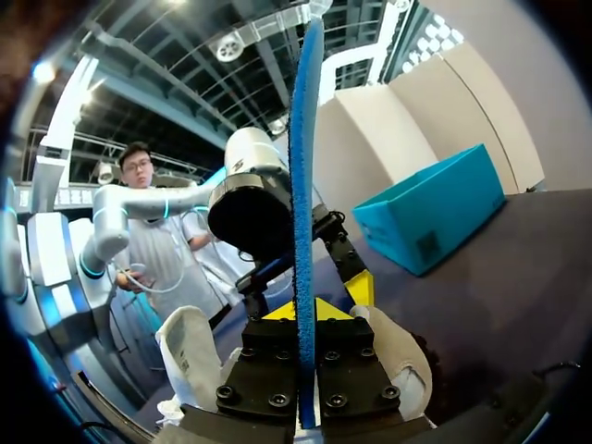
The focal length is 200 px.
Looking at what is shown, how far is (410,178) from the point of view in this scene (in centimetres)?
62.0

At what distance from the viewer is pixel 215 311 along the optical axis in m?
0.818

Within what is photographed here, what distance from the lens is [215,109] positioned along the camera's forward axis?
186.44 inches

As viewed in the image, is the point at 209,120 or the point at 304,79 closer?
the point at 304,79

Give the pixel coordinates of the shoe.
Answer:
(192, 355)

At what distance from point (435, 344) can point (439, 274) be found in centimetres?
14.3

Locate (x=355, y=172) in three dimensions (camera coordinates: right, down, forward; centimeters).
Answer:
(41.9, -49.4, 166.7)

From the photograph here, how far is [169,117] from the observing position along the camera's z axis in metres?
3.550

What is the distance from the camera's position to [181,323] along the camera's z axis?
0.105 meters

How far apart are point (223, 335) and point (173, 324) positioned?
20.31 inches

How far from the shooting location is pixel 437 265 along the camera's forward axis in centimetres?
28.2

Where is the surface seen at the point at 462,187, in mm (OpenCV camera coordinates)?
(284, -74, 271)

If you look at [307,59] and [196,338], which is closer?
[307,59]

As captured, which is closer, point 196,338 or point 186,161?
point 196,338

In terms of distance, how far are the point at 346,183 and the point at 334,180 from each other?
0.401ft

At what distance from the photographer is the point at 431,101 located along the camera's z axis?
1419mm

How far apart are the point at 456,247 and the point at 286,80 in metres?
6.605

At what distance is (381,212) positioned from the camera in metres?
0.327
